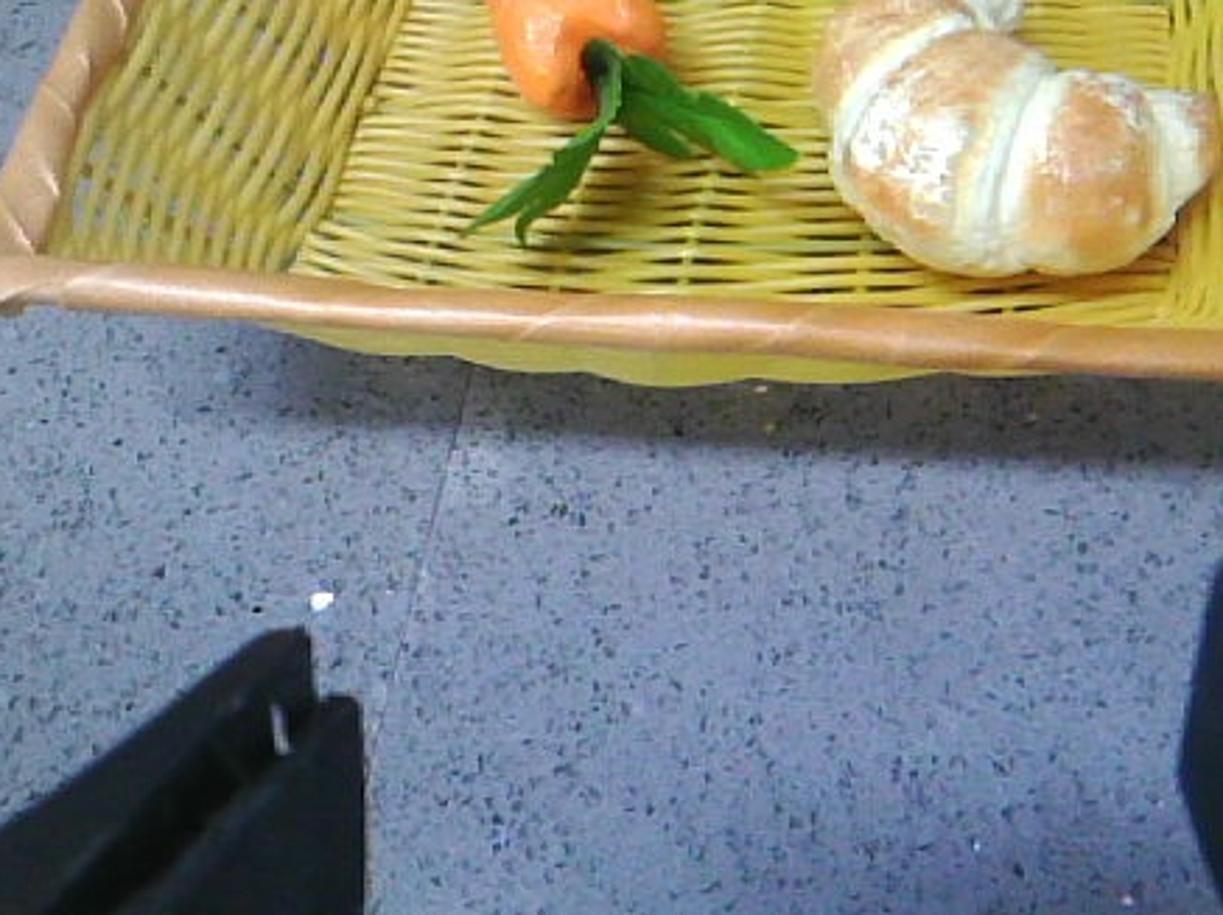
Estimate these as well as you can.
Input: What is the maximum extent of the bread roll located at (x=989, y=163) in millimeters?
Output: 90
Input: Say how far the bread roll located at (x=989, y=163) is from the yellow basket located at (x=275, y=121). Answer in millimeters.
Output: 174
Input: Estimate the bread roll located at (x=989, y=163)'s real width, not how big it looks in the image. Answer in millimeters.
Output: 52
